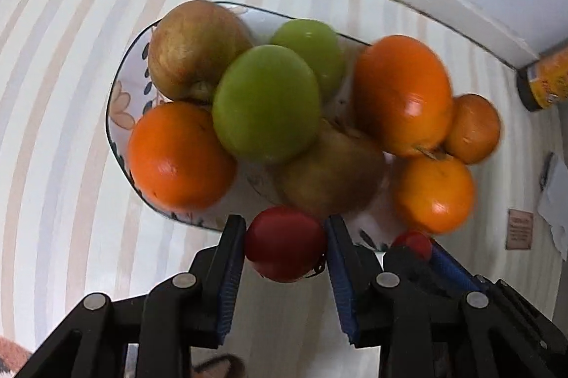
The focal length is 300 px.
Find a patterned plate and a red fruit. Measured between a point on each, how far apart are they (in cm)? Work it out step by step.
Patterned plate: at (133, 94), depth ≈ 17.8 cm
Red fruit: at (284, 241), depth ≈ 10.7 cm
Offset across the image ≈ 11.9 cm
Depth offset = 17.8 − 10.7 = 7.1 cm
Distance = √(offset across the image² + depth offset²) = √(11.9² + 7.1²) = 13.9 cm
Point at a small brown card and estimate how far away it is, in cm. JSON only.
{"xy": [520, 221], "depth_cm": 28.0}
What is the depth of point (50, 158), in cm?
17.1
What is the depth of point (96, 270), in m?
0.165
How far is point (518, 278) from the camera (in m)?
0.265
